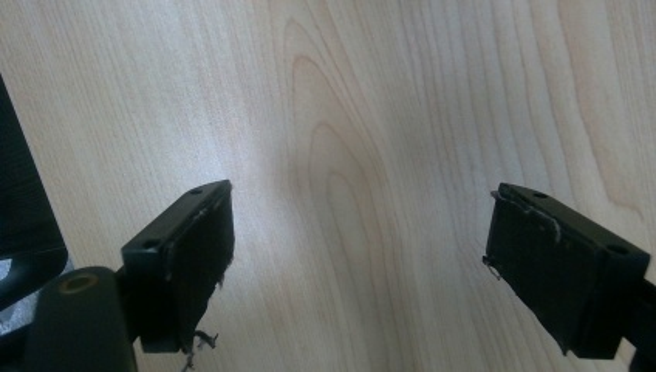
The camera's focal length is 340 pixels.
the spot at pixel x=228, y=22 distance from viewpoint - 14 cm
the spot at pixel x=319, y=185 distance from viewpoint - 15 cm
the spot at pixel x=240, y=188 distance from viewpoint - 15 cm
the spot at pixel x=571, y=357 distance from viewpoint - 16 cm
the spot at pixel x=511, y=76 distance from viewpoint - 15 cm
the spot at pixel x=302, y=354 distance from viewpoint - 16 cm
